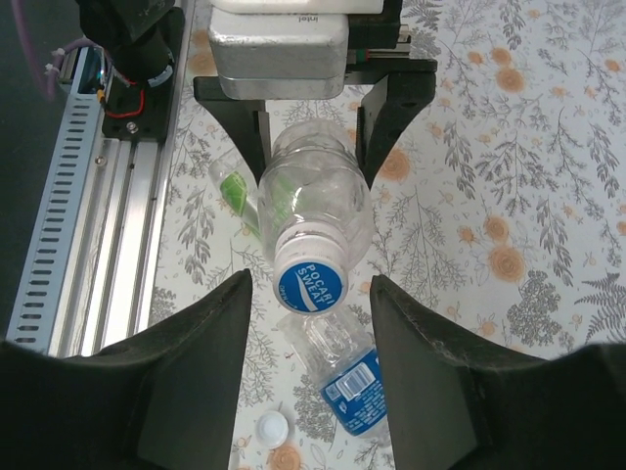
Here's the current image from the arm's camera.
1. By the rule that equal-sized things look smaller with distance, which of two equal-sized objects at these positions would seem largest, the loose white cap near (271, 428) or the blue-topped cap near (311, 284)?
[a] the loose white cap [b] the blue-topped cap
b
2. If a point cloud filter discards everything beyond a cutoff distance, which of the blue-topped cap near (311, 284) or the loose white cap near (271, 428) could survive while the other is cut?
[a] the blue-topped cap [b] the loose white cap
a
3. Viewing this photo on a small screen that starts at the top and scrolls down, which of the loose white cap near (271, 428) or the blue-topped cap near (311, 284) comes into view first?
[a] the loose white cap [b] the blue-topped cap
b
